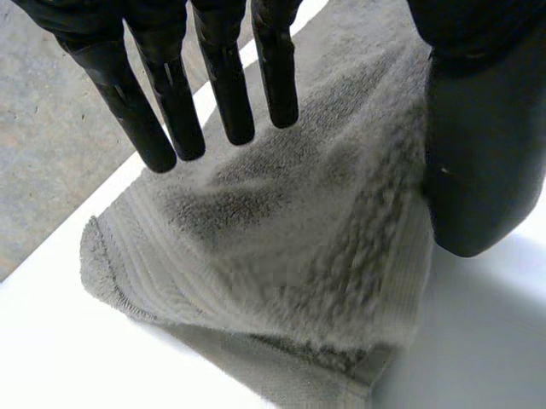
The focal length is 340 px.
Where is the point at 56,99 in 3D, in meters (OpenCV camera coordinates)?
(-0.354, -0.177, 0.541)

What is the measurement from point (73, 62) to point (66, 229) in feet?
0.89

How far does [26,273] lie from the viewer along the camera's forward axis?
50.0cm

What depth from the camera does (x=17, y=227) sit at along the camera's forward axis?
0.56 metres

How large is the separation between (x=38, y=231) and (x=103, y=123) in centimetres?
21.9

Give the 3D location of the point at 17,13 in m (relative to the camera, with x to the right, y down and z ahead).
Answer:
(-0.378, -0.287, 0.492)

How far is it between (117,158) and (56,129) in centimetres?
10.2

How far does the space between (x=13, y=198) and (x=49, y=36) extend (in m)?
0.27

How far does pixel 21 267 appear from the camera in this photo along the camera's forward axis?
54.2 centimetres

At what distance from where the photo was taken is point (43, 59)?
0.52 meters

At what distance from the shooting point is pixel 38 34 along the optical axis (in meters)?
0.51

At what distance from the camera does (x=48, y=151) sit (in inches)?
21.80

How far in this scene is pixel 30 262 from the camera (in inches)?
20.73

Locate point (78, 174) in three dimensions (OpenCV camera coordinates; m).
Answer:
(-0.343, -0.058, 0.584)

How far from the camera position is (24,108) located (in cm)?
52.3

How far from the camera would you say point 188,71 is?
0.63m

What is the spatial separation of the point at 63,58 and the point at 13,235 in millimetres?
306
